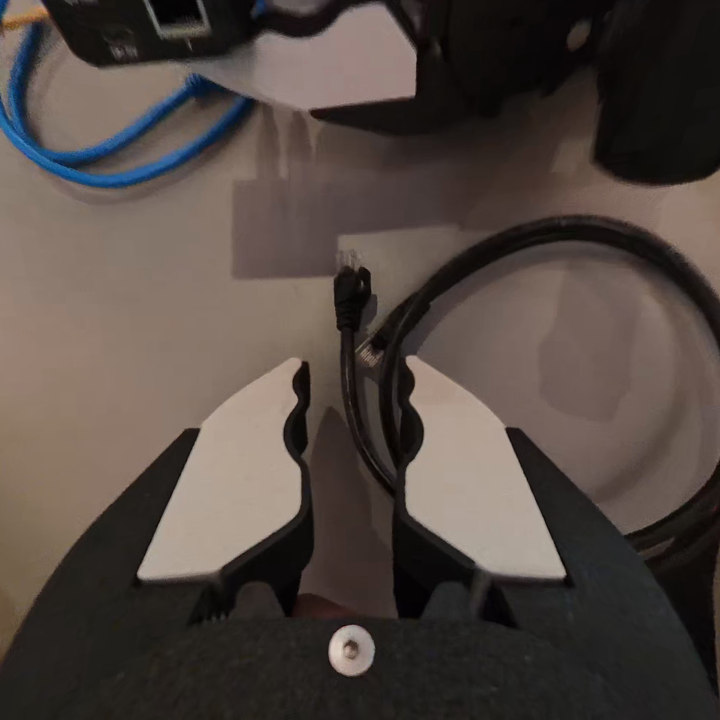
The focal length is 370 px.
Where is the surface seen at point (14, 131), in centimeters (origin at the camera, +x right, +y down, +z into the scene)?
(-17.9, -11.6, 20.5)

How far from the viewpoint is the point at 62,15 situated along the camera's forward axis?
0.370 feet

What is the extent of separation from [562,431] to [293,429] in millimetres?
123

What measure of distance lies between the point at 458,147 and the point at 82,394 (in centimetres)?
22.6

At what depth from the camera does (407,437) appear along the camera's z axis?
0.103m

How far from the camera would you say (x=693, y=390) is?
156mm

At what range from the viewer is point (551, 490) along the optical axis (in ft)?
0.244

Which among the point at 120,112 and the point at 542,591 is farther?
the point at 120,112

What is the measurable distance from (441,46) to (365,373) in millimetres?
122

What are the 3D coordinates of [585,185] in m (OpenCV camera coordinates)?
(0.106, -0.079, 0.183)

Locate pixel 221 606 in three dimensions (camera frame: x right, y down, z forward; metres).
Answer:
(-0.024, 0.043, 0.060)

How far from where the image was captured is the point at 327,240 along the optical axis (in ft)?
0.632

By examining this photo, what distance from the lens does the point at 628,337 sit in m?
0.165

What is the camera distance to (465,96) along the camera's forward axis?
0.481ft

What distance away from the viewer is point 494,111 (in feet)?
0.495

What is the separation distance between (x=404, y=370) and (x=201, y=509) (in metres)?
0.072

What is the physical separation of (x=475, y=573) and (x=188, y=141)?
24.7 cm

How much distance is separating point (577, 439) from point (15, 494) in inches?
10.46

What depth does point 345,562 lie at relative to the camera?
0.155 meters
